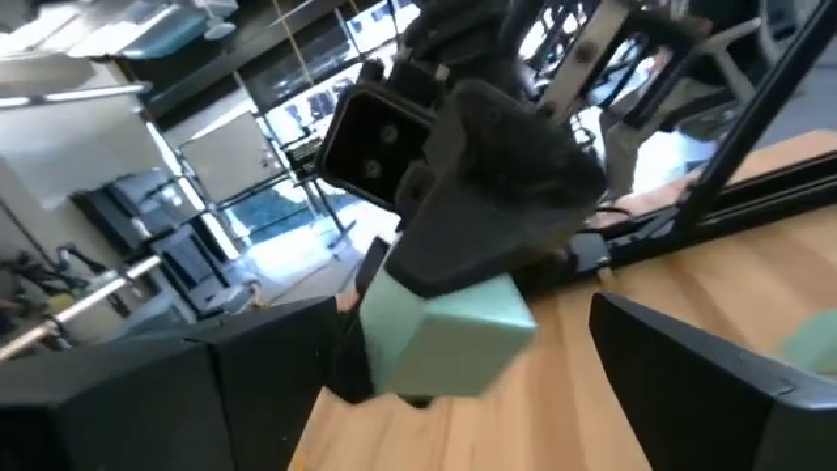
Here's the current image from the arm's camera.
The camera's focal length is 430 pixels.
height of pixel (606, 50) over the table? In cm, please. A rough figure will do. It's 25 centimetres up.
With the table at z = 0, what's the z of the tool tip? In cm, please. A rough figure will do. The tips are 21 centimetres up.
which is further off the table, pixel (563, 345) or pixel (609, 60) It's pixel (609, 60).
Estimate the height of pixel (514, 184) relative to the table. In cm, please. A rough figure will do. It's 23 centimetres up.
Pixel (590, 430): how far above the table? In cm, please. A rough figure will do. It's 0 centimetres up.
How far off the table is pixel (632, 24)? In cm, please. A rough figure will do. It's 25 centimetres up.
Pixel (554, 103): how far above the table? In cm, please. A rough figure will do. It's 24 centimetres up.
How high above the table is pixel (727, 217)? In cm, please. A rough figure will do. Its height is 2 centimetres.
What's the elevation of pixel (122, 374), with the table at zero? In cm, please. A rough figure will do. Its height is 25 centimetres.
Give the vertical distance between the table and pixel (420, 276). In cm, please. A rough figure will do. Its height is 22 centimetres.
